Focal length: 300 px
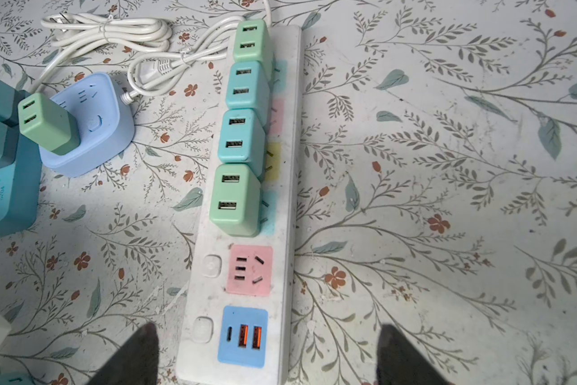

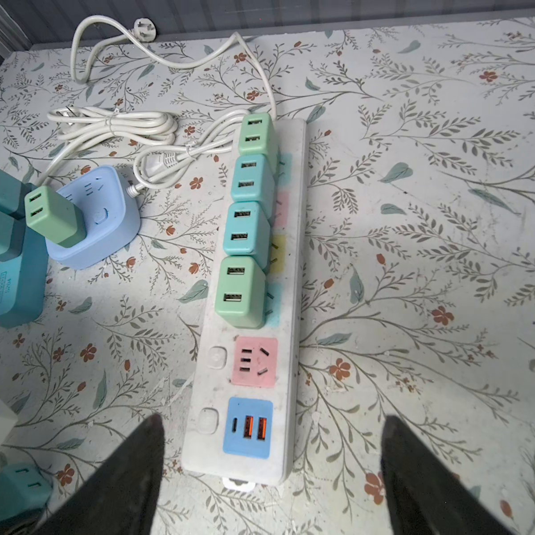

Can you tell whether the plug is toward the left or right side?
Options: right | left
left
